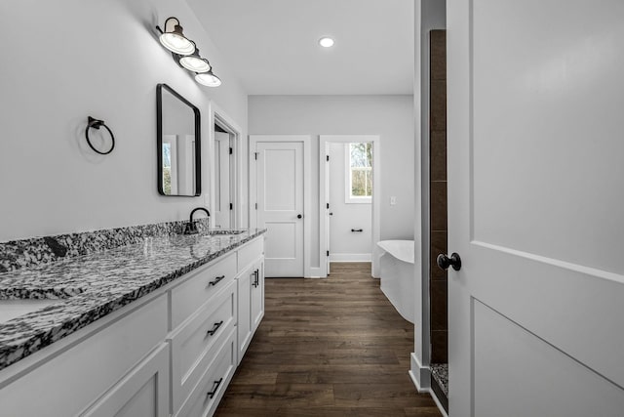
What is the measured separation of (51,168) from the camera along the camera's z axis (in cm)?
110

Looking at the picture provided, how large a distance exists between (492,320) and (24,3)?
1887mm

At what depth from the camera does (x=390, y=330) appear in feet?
8.07

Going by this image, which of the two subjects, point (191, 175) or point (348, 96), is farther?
point (348, 96)

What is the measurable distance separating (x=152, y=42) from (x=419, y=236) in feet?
6.75

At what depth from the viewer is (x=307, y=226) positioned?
4.22m

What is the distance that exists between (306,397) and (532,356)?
1.29 metres

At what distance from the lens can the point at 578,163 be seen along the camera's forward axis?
1.88 feet

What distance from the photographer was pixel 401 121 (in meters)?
4.27

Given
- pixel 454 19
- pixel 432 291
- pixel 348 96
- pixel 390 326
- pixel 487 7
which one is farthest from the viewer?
pixel 348 96

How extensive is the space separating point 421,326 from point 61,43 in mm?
2216

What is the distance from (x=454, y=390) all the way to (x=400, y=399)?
25.1 inches

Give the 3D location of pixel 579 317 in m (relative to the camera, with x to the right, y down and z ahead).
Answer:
(0.53, 0.22, 0.56)

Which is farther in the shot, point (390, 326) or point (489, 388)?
point (390, 326)

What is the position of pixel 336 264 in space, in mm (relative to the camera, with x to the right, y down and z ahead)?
(454, 1016, 5207)

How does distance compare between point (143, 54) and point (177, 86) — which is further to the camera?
point (177, 86)

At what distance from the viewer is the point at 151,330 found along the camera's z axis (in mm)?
824

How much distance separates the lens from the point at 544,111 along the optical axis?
65 cm

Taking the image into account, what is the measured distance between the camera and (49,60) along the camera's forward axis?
109 centimetres

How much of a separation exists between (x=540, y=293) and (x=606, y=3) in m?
0.58

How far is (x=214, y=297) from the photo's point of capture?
136 cm

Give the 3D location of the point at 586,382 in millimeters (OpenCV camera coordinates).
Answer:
(543, 343, 563)

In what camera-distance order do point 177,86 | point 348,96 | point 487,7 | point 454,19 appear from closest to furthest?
point 487,7, point 454,19, point 177,86, point 348,96
